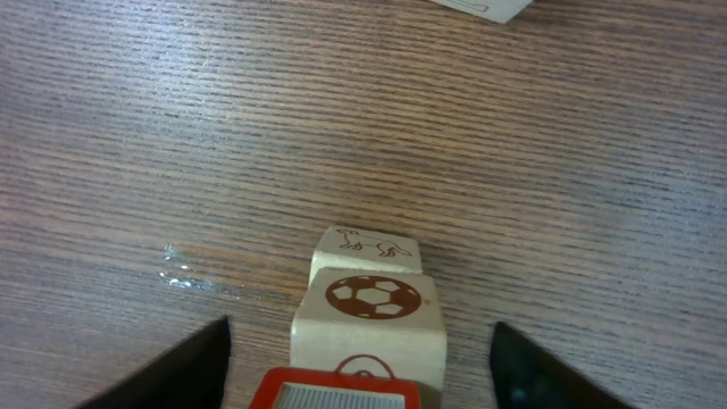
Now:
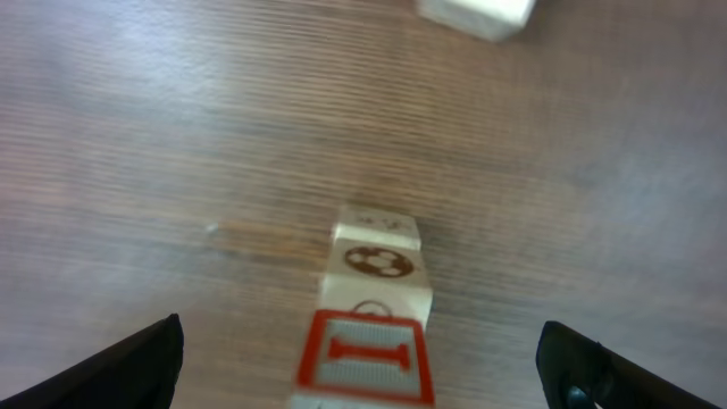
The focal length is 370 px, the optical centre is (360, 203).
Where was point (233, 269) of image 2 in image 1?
[196, 300]
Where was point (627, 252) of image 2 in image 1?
[683, 291]
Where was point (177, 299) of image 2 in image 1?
[133, 333]
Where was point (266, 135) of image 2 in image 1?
[231, 142]
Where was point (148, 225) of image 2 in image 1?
[100, 246]
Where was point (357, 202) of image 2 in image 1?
[342, 224]
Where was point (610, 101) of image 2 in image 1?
[657, 98]
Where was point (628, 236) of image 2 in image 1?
[684, 270]
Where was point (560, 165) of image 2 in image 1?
[592, 179]
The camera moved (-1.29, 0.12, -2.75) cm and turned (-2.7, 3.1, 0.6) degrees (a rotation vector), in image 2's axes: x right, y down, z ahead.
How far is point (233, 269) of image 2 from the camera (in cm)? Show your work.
Same point in image 1: (196, 300)
Lens distortion: small
Corrected for the turn = (196, 300) rotated by (2.7, -3.1, -0.6) degrees = (174, 286)
Parallax in x = 174 - 233 = -59 px
Pixels from centre = 174 - 360 = -186 px
Depth = (focal length * move right - pixels from centre * move ahead) / parallax = (370 * (-1.29) - (-186) * (-2.75)) / (-59) = (-477.3 - 511.5) / (-59) = -988.8 / (-59) = 16.8 cm
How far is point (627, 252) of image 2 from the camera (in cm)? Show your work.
Same point in image 1: (683, 291)
Lens distortion: small
Corrected for the turn = (683, 291) rotated by (2.7, -3.1, -0.6) degrees = (647, 266)
Parallax in x = 647 - 627 = 20 px
Pixels from centre = 647 - 360 = 287 px
Depth = (focal length * move right - pixels from centre * move ahead) / parallax = (370 * (-1.29) - 287 * (-2.75)) / 20 = (-477.3 - (-789.25)) / 20 = 311.95 / 20 = 15.6 cm
